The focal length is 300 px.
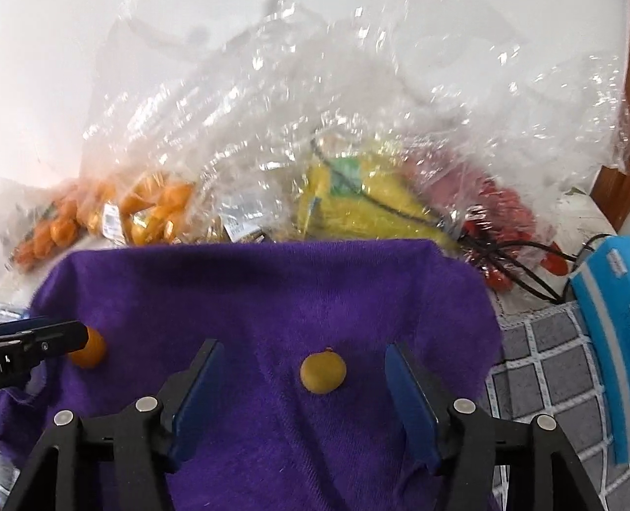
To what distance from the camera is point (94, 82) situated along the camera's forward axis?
7.35 inches

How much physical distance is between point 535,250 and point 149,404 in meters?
0.260

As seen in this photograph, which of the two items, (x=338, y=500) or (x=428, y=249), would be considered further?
(x=428, y=249)

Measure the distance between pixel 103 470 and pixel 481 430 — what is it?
220 millimetres

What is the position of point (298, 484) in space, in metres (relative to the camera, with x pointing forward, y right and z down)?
(0.127, -0.008, 0.122)

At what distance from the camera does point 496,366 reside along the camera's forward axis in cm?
16.0

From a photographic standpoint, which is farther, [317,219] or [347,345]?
[317,219]

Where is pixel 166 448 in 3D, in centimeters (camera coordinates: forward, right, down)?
(5.7, -3.7, 4.8)

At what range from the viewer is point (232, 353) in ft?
0.607

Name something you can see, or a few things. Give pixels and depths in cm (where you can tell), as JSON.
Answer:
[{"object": "orange", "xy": [88, 347]}, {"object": "small yellow-brown fruit", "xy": [323, 372], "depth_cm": 15.4}]

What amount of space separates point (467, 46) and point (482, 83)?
4.1cm

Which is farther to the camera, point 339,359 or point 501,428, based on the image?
point 339,359

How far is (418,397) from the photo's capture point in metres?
0.078

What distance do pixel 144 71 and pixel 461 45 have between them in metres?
0.291

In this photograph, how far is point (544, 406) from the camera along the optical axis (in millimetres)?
132

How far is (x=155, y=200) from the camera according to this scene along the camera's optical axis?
261 mm

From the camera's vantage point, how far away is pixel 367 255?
0.631 feet

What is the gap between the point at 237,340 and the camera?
19.1 centimetres
